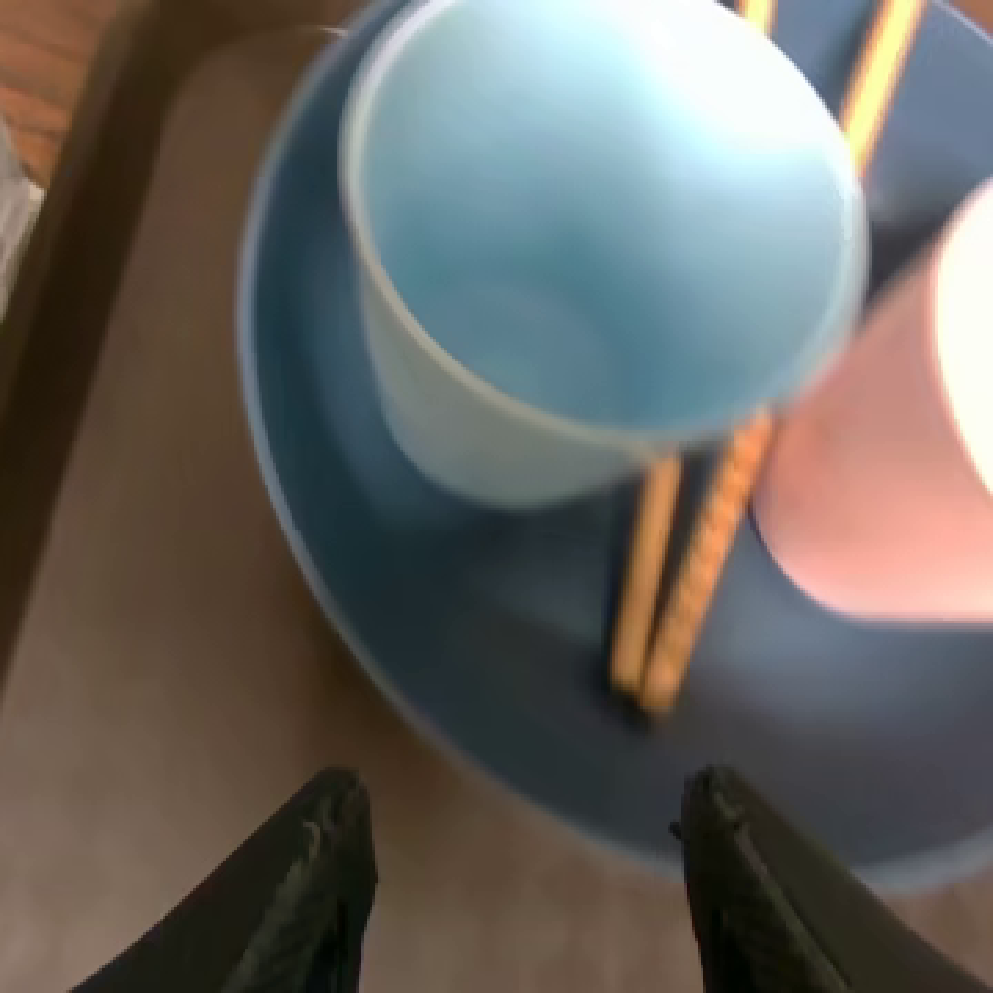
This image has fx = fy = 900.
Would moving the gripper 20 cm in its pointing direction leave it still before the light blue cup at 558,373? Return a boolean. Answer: False
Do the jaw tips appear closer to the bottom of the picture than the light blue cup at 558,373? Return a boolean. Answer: True
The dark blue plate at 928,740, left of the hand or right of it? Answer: Right
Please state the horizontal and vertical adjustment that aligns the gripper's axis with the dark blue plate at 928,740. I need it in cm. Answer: Right 8.3 cm, then down 5.1 cm
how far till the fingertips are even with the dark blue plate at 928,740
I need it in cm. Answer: 7.0 cm
